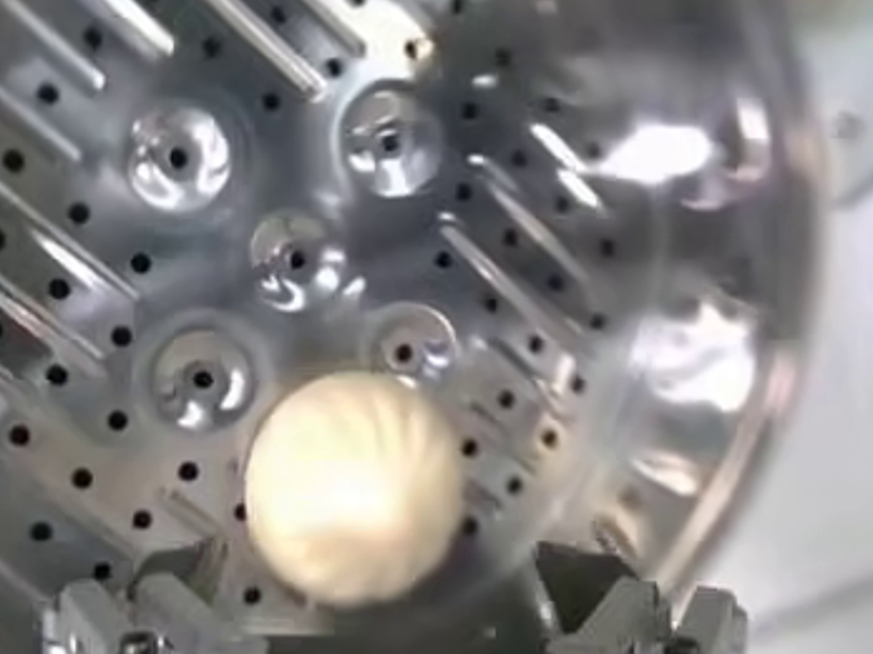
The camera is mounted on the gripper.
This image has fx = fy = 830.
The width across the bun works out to 7.3 centimeters.
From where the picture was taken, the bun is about 26.4 centimeters away.
